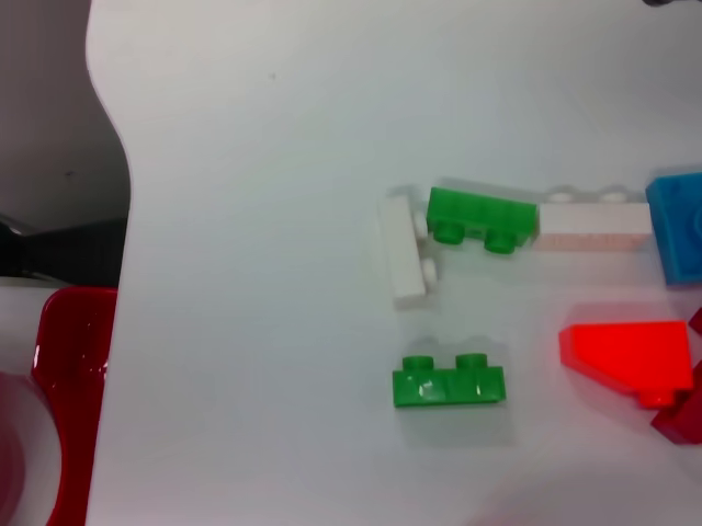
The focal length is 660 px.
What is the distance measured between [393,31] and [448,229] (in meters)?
0.08

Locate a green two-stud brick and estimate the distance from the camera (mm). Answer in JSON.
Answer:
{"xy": [450, 380], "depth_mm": 189}

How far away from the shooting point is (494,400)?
0.19m

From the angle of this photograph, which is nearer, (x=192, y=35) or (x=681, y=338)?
(x=681, y=338)

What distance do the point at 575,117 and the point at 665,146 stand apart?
3.0 cm

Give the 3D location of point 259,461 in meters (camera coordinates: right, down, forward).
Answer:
(-0.029, 0.059, 0.200)

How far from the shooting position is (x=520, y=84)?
0.23 metres

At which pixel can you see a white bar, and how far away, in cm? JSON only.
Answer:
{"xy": [404, 261], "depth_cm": 19.9}

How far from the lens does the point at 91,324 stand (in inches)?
29.21

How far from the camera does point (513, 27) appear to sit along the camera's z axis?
0.754 feet

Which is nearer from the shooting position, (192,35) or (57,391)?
(192,35)

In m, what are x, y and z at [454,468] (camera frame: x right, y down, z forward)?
(0.028, 0.060, 0.197)

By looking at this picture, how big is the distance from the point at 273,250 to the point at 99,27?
4.19 inches

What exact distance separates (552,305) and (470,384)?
0.131 ft

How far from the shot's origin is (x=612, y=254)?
209mm

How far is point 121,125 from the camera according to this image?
0.23 meters

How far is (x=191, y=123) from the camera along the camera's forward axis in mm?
229

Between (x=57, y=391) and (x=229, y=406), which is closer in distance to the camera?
(x=229, y=406)

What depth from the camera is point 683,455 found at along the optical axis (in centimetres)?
19.4
